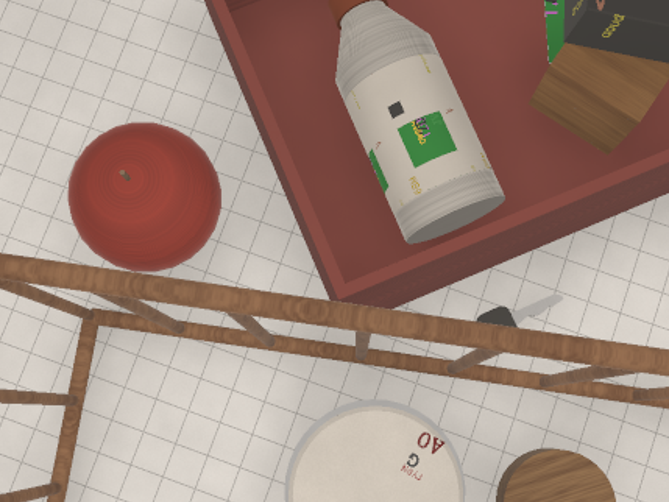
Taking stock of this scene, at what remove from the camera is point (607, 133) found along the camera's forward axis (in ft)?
1.467

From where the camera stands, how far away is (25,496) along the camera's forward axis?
0.387m

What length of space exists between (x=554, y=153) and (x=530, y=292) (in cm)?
8.0

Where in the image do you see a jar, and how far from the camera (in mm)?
[375, 491], 348 mm

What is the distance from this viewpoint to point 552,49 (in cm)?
48.2

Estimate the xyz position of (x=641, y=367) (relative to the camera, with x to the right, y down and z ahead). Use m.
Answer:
(0.101, 0.038, 0.273)

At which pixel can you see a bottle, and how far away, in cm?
(409,117), 41.8 cm

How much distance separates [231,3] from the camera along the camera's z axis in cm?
48.3

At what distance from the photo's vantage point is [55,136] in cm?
48.2

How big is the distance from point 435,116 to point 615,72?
0.093 meters

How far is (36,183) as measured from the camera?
18.78 inches

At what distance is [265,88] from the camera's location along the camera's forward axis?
1.581 ft

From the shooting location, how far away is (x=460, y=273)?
429mm

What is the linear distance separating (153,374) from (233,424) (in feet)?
0.169

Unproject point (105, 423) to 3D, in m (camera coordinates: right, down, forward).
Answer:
(-0.124, 0.093, 0.450)
